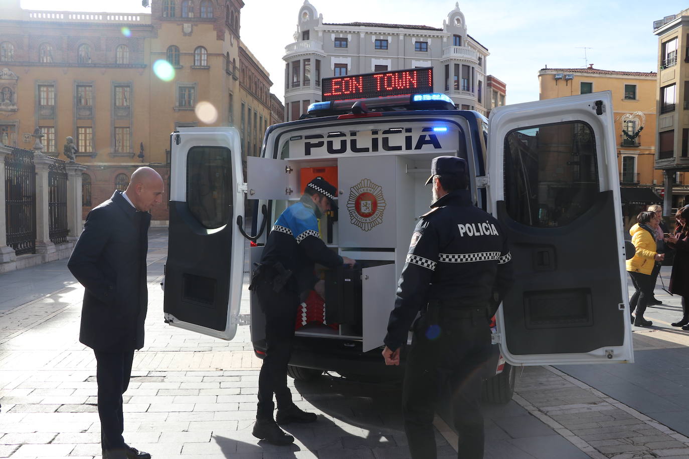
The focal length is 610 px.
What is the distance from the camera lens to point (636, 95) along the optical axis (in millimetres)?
54156

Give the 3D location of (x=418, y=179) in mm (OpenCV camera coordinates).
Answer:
(725, -494, 5996)

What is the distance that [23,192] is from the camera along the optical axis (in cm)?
1539

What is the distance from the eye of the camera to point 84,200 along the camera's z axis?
4297cm

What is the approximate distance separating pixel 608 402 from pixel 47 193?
50.8 feet

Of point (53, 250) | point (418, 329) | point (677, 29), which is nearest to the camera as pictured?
point (418, 329)

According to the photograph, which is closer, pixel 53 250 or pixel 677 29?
pixel 53 250

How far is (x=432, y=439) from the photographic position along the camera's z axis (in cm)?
327

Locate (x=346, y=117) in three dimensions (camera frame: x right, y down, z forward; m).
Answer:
(0.01, -0.90, 4.92)

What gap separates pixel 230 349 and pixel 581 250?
435 centimetres

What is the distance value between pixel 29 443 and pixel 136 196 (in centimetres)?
179

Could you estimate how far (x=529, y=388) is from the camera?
5484mm

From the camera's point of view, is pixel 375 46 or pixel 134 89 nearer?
pixel 134 89

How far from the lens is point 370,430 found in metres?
4.42

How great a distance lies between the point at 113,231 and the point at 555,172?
9.27 ft

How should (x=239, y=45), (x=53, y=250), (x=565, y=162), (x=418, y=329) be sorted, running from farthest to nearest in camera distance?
(x=239, y=45)
(x=53, y=250)
(x=565, y=162)
(x=418, y=329)

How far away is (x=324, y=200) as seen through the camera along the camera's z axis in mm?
4684

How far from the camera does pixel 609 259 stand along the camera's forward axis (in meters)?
3.90

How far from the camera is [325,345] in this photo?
4609 millimetres

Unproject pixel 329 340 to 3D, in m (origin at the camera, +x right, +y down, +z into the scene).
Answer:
(-0.11, 0.85, 4.67)

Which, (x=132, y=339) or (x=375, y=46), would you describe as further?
(x=375, y=46)

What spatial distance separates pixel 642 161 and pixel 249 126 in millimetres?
35119

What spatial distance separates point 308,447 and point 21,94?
4711cm
